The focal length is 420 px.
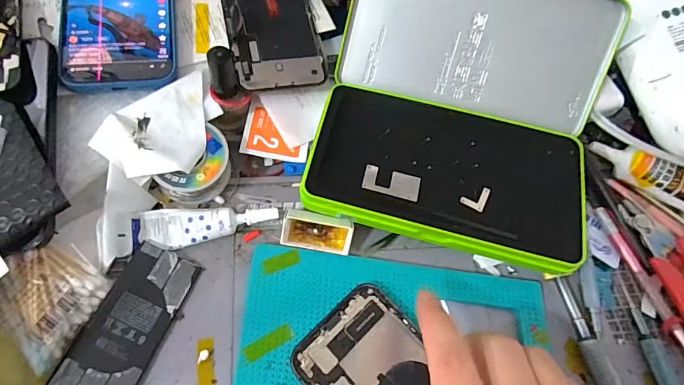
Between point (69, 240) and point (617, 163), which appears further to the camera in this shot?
point (617, 163)

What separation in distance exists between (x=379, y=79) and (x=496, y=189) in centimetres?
12.2

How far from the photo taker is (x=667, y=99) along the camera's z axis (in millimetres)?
331

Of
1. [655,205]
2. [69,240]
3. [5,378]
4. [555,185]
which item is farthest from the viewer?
[655,205]

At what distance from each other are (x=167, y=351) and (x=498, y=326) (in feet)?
0.71

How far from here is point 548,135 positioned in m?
0.33

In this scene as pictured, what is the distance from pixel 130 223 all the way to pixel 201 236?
4.8cm

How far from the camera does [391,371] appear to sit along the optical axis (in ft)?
0.88

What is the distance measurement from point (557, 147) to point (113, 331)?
1.076 ft

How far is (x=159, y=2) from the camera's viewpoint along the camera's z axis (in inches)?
11.88

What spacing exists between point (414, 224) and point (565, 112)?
0.507ft

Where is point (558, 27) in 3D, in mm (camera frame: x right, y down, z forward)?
(158, -122, 315)

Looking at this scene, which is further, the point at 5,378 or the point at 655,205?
the point at 655,205

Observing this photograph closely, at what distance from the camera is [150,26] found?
29.4 centimetres

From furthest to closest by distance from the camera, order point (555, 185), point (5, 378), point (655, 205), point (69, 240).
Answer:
point (655, 205), point (555, 185), point (69, 240), point (5, 378)

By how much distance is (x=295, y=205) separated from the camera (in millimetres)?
313

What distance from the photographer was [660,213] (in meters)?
0.34

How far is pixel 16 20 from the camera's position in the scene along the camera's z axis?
0.872 ft

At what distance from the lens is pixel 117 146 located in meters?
0.26

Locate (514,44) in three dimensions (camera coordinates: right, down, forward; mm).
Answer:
(129, -112, 321)

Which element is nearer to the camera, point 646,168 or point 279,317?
point 279,317

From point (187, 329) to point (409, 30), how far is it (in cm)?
26.9

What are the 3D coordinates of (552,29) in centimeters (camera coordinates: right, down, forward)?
(15.4, -12.1, 31.6)
